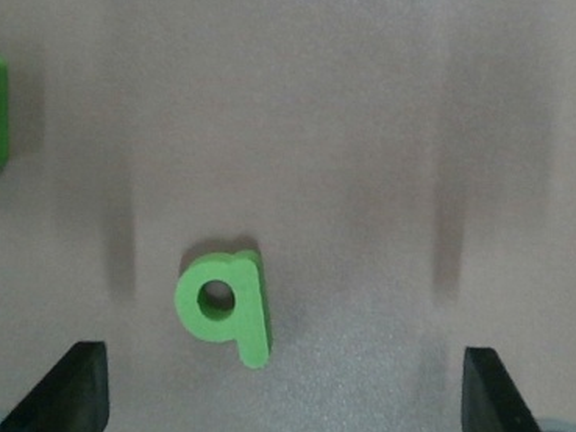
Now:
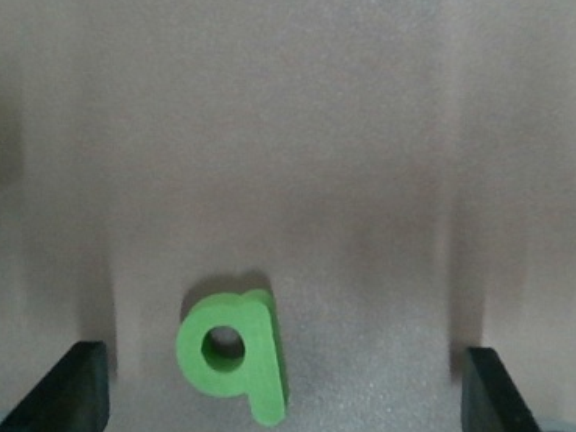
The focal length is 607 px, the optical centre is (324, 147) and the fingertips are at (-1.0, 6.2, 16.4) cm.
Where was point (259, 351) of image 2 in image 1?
[248, 304]
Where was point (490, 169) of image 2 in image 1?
[467, 148]
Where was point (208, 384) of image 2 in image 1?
[202, 331]
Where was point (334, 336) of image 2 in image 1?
[313, 293]
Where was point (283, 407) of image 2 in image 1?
[267, 354]
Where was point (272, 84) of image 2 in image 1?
[265, 71]
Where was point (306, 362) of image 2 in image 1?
[288, 315]
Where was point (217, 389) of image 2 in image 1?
[210, 335]
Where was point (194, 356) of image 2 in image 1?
[190, 306]
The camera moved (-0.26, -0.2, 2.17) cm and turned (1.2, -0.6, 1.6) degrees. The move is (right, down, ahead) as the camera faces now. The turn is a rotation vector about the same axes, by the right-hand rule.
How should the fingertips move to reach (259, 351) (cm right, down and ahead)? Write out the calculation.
In image 1: (248, 304)
Lens distortion: small
With the camera's turn undone = (248, 304) rotated by (-1.2, 0.6, -1.6) degrees = (259, 319)
Shift in y = 319 − 351 = -32 px
Pixels from centre = 319 − 147 = 172 px
Depth = (focal length × move down − pixels from centre × move ahead) ÷ shift = (607 × (-0.2) − 172 × 2.17) ÷ (-32) = (-121.4 − 373.24) ÷ (-32) = -494.64 ÷ (-32) = 15.5 cm
Right of the camera = (x − centre x) × depth ÷ focal length = (259 − 324) × 15.5 ÷ 607 = -1.7 cm
Down from the camera = (y − centre y) × depth ÷ focal length = (351 − 147) × 15.5 ÷ 607 = 5.2 cm
Offset = (right, down, depth) − fingertips = (-1.7, 5.2, 15.5) − (-1.0, 6.2, 16.4) = (-0.7, -1.0, -0.9) cm
Between the fingers? maybe
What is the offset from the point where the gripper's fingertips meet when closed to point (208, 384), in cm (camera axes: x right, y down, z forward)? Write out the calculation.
In image 1: (202, 331)
Lens distortion: small
With the camera's turn undone = (202, 331) rotated by (-1.2, 0.6, -1.6) degrees = (213, 348)
Shift in y = 348 − 384 = -36 px
Pixels from centre = 348 − 147 = 201 px
Depth = (focal length × move down − pixels from centre × move ahead) ÷ shift = (607 × (-0.2) − 201 × 2.17) ÷ (-36) = (-121.4 − 436.17) ÷ (-36) = -557.57 ÷ (-36) = 15.5 cm
Right of the camera = (x − centre x) × depth ÷ focal length = (208 − 324) × 15.5 ÷ 607 = -3.0 cm
Down from the camera = (y − centre y) × depth ÷ focal length = (384 − 147) × 15.5 ÷ 607 = 6.1 cm
Offset = (right, down, depth) − fingertips = (-3.0, 6.1, 15.5) − (-1.0, 6.2, 16.4) = (-2.0, -0.1, -0.9) cm
Between the fingers? yes
